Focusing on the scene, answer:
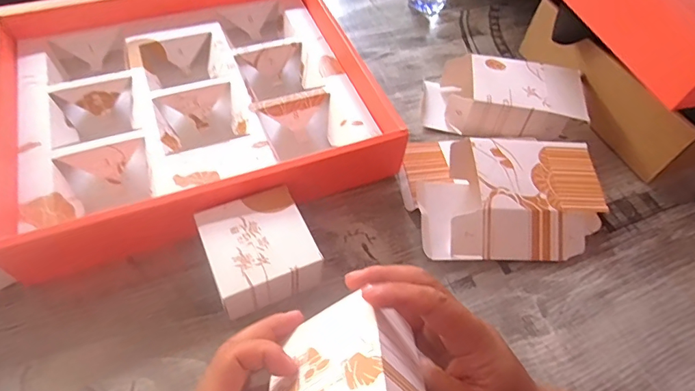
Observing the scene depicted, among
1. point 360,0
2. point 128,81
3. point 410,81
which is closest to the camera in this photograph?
point 128,81

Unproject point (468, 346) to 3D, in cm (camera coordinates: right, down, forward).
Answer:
(7.7, 9.6, 27.9)

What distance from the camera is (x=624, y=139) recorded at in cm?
51.4

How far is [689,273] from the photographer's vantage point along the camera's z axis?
1.464ft

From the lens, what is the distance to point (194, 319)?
38.5cm

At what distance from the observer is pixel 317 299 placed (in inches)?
15.87

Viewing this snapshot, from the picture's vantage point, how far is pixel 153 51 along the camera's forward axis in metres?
0.538

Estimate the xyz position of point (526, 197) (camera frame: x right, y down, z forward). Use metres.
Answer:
(0.180, 0.002, 0.441)

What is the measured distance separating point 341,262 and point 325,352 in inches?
6.12

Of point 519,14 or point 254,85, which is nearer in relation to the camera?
point 254,85

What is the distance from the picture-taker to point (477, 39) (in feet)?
2.100

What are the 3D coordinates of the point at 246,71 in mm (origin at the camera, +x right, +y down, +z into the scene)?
(-124, -152, 539)

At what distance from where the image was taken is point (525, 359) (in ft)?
1.265

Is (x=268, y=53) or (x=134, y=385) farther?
(x=268, y=53)

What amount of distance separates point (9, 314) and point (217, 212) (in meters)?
0.201

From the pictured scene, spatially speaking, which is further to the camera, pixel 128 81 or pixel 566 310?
pixel 128 81

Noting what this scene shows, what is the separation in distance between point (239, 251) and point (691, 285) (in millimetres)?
442

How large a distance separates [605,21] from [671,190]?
8.18 inches

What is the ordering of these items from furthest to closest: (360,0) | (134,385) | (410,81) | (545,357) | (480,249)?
(360,0)
(410,81)
(480,249)
(545,357)
(134,385)

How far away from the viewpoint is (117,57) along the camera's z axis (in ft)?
1.817

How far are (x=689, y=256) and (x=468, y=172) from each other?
0.248 metres

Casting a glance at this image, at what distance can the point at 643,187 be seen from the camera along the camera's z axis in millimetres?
503

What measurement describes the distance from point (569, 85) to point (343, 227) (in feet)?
1.065
